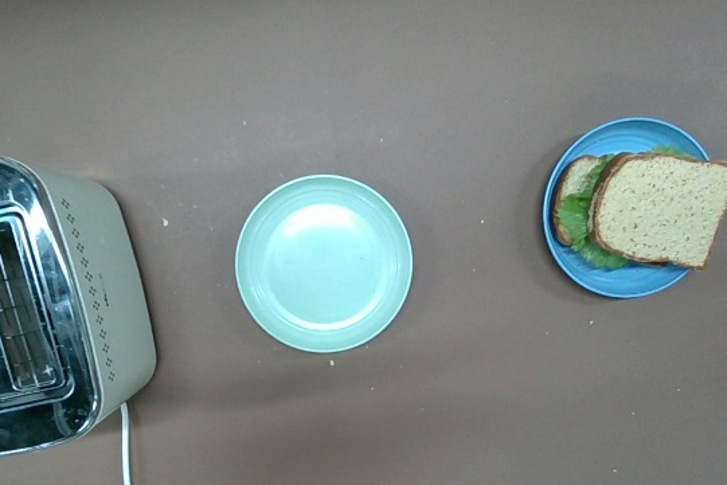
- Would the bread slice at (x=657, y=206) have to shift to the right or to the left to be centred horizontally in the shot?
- left
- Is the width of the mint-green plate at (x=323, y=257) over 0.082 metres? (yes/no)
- yes
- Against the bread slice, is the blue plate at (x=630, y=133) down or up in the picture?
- up
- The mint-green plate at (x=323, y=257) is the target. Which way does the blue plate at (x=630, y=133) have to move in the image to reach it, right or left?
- left
